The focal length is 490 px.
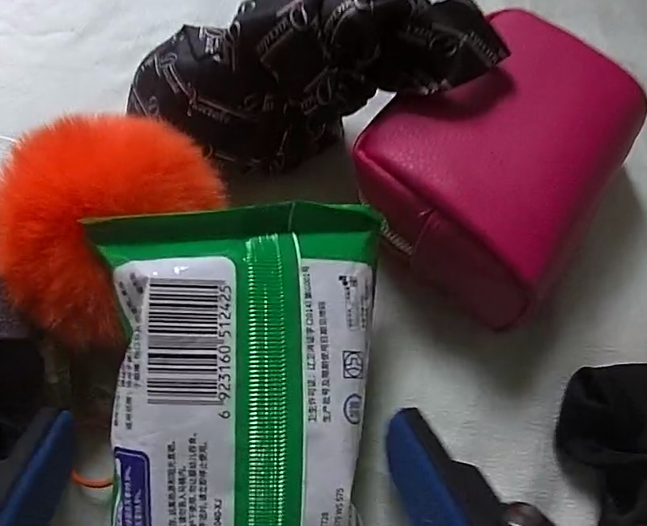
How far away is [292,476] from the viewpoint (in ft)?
0.308

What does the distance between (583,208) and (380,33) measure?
0.071 m

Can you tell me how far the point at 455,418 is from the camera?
0.130 meters

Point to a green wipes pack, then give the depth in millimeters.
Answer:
(243, 414), 95 millimeters

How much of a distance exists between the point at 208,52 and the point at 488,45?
8.2cm

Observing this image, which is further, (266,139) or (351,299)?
(266,139)

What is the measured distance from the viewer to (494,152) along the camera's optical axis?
0.122 metres

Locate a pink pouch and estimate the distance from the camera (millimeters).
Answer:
[506,190], 118 millimeters

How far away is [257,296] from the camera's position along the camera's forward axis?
10.3 cm

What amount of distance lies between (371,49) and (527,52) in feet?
0.173

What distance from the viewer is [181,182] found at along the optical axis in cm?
11.6

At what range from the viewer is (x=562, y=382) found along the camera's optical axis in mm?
132

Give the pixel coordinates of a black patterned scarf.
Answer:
(291, 71)

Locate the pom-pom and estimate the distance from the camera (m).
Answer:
(80,209), 0.107 m

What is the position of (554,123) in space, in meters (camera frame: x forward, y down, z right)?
(0.124, -0.039, 0.067)

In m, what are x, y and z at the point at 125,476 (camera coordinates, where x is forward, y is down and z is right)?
(0.089, 0.045, -0.040)

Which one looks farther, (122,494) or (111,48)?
(111,48)

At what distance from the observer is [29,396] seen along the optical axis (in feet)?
0.317

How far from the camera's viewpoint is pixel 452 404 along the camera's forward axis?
0.132 m

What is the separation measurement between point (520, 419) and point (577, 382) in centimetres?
2.0

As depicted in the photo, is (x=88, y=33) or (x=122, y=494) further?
(x=88, y=33)
